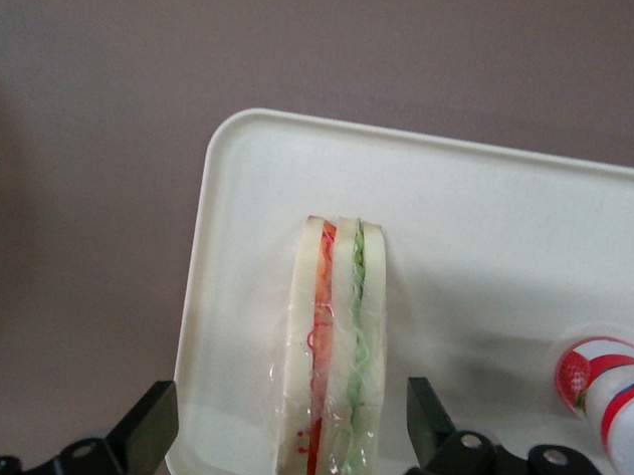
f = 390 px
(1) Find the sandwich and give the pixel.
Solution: <335, 346>
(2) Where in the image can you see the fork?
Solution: Not in view.
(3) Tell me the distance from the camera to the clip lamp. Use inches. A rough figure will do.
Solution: Not visible.
